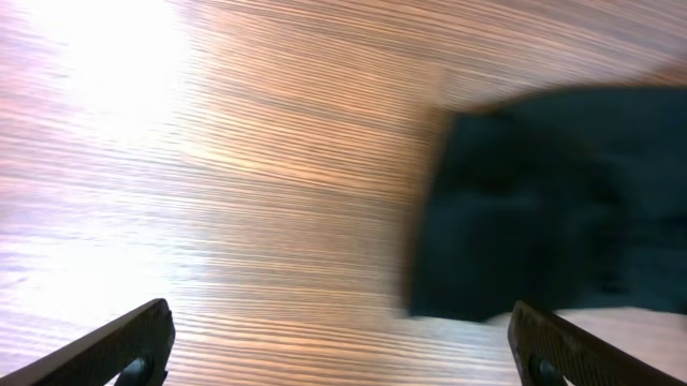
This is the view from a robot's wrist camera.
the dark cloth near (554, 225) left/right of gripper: right
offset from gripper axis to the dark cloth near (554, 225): 180 mm to the right, then 82 mm down
